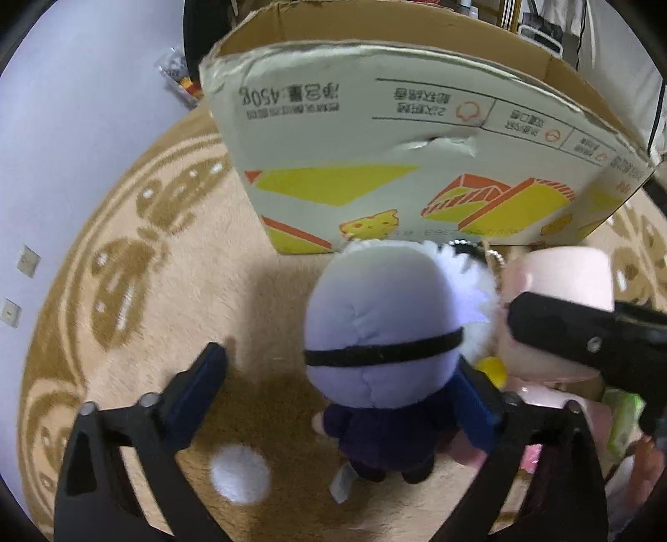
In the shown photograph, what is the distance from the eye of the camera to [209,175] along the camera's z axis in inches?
7.44

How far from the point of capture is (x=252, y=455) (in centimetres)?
9.8

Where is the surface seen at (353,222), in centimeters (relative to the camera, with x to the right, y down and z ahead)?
(1.1, -2.3, 11.4)

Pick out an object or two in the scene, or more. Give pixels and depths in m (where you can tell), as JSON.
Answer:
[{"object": "plush doll", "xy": [375, 334], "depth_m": 0.082}, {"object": "round tan rug", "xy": [146, 271], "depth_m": 0.151}, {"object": "cardboard box", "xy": [417, 138], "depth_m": 0.069}, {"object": "white wall", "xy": [62, 125]}]

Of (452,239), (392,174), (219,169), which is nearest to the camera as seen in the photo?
(392,174)

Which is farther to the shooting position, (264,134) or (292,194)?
(292,194)

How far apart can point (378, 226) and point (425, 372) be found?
69mm

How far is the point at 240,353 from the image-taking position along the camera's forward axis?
123 millimetres

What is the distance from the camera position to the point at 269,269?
0.469 feet

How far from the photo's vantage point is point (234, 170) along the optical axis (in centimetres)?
18.4

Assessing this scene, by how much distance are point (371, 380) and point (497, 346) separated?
0.191ft

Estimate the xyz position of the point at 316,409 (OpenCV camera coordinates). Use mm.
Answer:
(-6, 65, 109)

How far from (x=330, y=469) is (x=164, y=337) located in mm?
117

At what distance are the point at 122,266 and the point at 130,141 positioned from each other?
0.95 m

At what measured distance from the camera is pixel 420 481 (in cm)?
8.1

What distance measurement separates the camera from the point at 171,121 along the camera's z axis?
2.682 ft

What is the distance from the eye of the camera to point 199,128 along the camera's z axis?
244 millimetres
